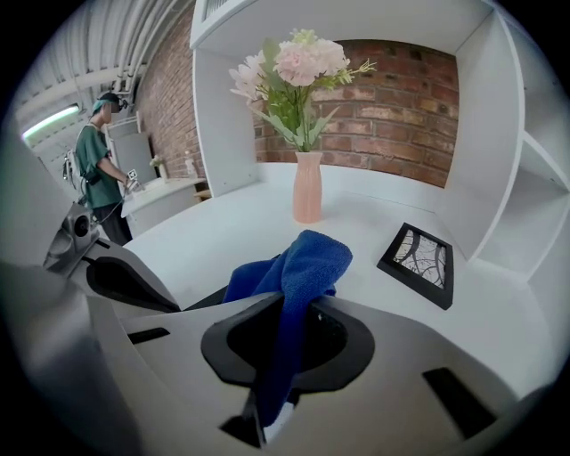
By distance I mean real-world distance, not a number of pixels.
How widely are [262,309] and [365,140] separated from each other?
1.716ft

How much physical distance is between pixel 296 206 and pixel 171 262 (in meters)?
0.242

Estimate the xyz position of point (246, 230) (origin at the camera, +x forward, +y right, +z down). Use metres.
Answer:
(0.247, -0.088, 0.009)

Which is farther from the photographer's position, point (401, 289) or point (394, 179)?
point (394, 179)

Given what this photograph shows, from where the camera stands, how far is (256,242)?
21.6 centimetres

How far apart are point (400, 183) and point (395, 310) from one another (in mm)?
368

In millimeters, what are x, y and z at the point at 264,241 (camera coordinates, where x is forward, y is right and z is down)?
(218, -45, 27)

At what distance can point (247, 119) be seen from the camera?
0.421 metres

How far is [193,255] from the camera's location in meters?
0.189

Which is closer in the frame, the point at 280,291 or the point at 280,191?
the point at 280,291

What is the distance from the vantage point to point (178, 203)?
714 millimetres

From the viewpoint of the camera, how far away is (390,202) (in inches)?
13.74

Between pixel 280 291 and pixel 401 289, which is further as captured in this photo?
pixel 401 289

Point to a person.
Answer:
[97,169]

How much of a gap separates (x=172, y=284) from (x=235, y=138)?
480 mm

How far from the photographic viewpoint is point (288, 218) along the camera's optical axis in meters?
0.280

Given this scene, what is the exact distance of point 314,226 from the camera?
25.1 centimetres

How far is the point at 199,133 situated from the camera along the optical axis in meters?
0.301
